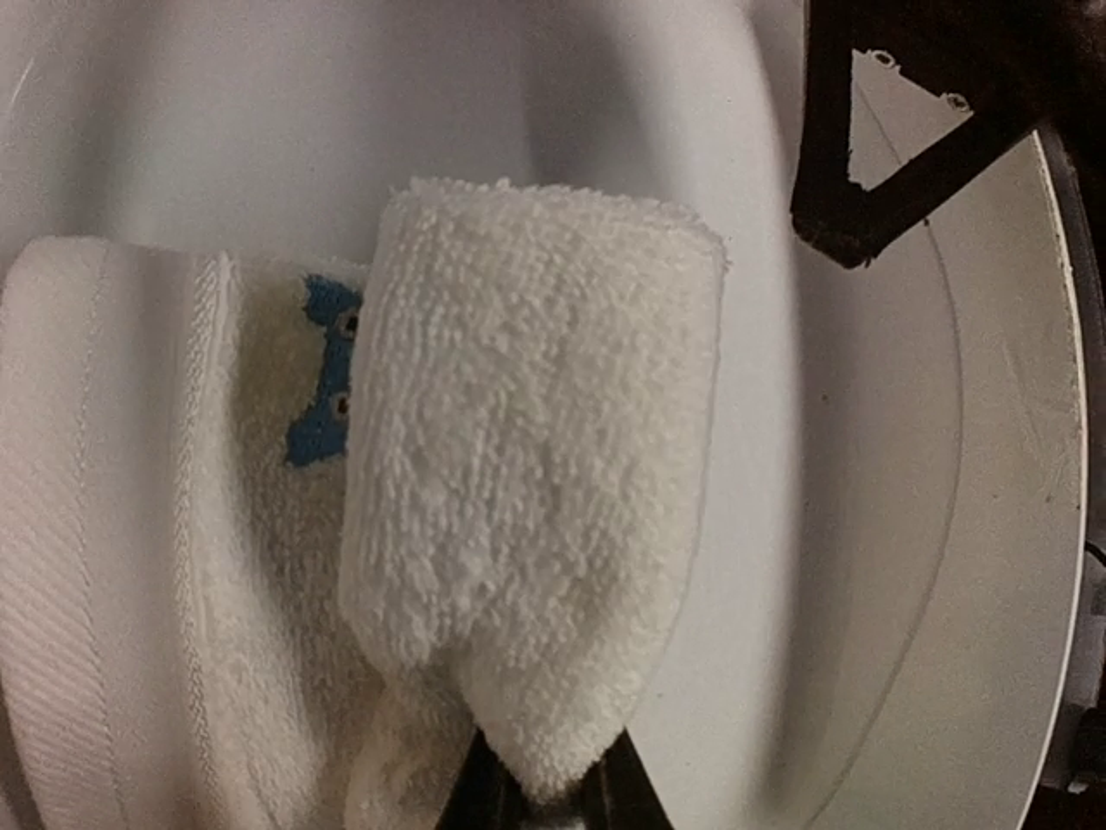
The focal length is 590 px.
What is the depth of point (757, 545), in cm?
16.2
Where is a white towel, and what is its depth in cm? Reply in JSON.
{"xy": [536, 353], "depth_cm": 6.5}
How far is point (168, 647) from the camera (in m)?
0.091
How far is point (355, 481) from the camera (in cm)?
7.1
